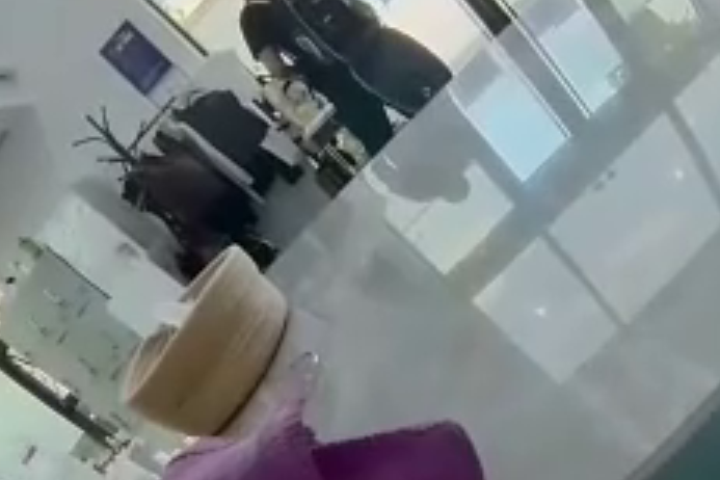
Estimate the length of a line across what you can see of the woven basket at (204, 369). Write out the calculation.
Actual span ≈ 17.1 cm
Edge pixels: (156, 419), (267, 284)
Span in the image = √((267 - 156)² + (419 - 284)²) = 175 px
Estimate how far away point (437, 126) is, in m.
0.624
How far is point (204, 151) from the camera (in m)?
2.653
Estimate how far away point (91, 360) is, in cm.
297.0
